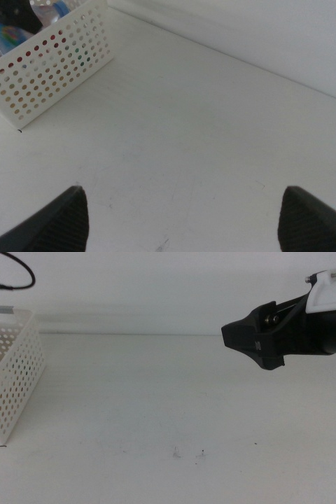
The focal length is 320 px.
Does the gap between the lens and the dustbin at (47, 70) exceed 30 cm? Yes or no? Answer: yes
Find which of the spot at pixel (141, 219) and the spot at pixel (128, 68) lies farther from the camera. Answer: spot at pixel (128, 68)
which one is more distant the spot at pixel (7, 54) or the spot at pixel (127, 70) Answer: spot at pixel (127, 70)
I need to know which of the spot at pixel (289, 224) and the spot at pixel (259, 90) is farther from the camera. Answer: spot at pixel (259, 90)
what is distance between the dustbin at (47, 70) and the spot at pixel (189, 50)
(in cm) Number only. Answer: 27
What's the distance to the spot at pixel (189, 50) from the camera position, in cm? Number only. Answer: 63
Roughly how far is the spot at pixel (141, 219) from the spot at pixel (289, 224) in the actual scene, in cm? Number only. Answer: 35
What distance separates the spot at pixel (259, 90) from the spot at pixel (127, 70), in cm? Number only. Answer: 25
